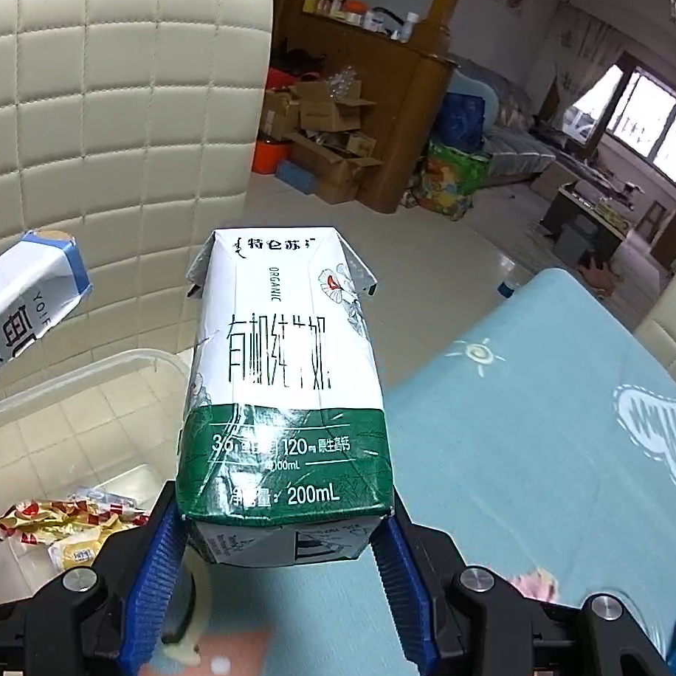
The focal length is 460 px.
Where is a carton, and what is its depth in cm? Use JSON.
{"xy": [285, 453], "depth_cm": 9.9}
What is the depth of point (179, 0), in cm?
29.4
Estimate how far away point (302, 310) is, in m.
0.122
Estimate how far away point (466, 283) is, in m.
1.893
